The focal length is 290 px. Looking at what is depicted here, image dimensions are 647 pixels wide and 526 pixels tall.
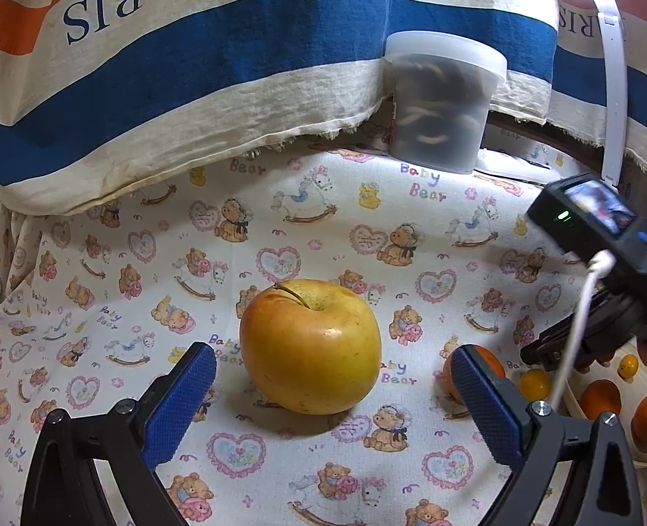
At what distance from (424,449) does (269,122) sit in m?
0.230

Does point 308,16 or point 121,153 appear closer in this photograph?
point 308,16

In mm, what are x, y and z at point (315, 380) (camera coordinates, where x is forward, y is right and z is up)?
(141, -4, -61)

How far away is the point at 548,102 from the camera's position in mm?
185

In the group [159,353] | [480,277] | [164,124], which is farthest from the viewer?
[480,277]

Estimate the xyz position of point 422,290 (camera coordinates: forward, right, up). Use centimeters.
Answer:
(23.5, 8.4, -2.4)

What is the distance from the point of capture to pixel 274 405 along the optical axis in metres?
0.177

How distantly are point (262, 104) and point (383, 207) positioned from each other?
11.0 cm

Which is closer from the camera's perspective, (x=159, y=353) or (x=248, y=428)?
(x=248, y=428)

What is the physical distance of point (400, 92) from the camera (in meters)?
0.195

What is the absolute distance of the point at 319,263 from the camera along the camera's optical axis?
23.2 cm

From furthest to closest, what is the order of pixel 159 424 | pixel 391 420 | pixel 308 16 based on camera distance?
pixel 391 420 → pixel 308 16 → pixel 159 424

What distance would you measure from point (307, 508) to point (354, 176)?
0.214 meters

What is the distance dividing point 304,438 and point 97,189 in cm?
22.1

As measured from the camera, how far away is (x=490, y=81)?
0.531ft

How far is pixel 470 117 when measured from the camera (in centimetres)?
18.2

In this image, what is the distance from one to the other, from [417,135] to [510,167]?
0.111m

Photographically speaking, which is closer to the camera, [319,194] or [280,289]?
[280,289]

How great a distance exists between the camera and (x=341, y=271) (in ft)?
0.768

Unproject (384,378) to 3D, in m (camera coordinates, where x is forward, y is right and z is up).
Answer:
(0.206, 0.047, -0.089)

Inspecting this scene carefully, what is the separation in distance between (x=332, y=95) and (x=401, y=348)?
20.3 cm

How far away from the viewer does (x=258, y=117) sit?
157 millimetres

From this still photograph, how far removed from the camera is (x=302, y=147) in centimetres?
19.9
